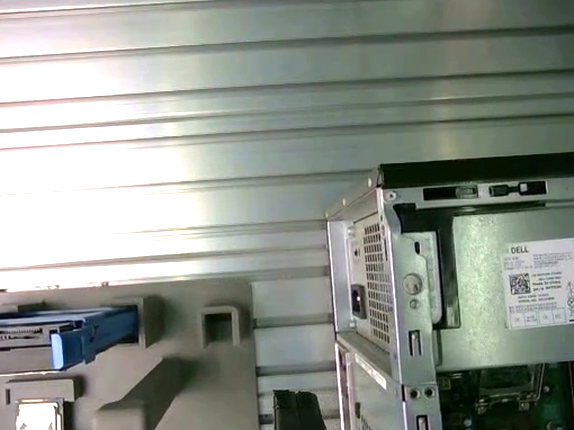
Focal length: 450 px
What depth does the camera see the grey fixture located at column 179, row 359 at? The depth is 35.3 centimetres.
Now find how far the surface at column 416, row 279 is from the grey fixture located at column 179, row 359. They're about 22.6 centimetres apart.
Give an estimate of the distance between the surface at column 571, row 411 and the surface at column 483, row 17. About 34.1 centimetres, straight-line.
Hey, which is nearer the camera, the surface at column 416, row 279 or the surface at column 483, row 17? It looks like the surface at column 416, row 279 is nearer.
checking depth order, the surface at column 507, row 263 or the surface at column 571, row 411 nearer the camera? The surface at column 507, row 263 is nearer.
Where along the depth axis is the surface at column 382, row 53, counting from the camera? 39.9 centimetres, roughly.
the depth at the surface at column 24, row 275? Depth: 35.8 centimetres.
